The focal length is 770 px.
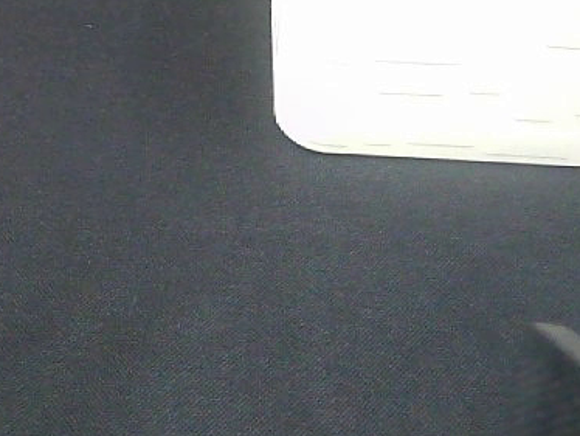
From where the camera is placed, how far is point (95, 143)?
450mm

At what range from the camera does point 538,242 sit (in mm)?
444

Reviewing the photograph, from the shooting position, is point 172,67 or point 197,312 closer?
point 197,312

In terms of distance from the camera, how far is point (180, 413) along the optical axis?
1.178ft

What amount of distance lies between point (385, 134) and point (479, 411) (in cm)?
15.8

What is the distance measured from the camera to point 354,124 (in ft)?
1.434

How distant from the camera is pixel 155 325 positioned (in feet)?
1.262

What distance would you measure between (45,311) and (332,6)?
0.668 feet

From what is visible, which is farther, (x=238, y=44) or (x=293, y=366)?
(x=238, y=44)

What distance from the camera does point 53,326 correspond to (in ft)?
1.237

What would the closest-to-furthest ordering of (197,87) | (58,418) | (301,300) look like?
(58,418)
(301,300)
(197,87)

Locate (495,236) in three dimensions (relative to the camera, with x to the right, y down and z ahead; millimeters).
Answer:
(115, 10, 443)

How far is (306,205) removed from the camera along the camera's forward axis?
0.442 meters

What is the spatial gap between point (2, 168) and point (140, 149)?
0.256 feet

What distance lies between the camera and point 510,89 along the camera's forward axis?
41.1 centimetres

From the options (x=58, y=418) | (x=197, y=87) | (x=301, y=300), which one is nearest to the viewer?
(x=58, y=418)

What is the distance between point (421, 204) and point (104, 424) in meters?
0.213

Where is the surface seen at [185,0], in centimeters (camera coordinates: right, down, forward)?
(-7.4, -15.4, 54.0)

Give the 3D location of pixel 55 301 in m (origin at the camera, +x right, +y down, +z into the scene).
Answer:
(-0.117, 0.042, 0.385)

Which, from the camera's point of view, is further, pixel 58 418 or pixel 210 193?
pixel 210 193

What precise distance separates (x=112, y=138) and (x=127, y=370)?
5.87 inches

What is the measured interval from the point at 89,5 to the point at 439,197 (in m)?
0.271

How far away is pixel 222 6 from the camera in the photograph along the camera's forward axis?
54.0cm
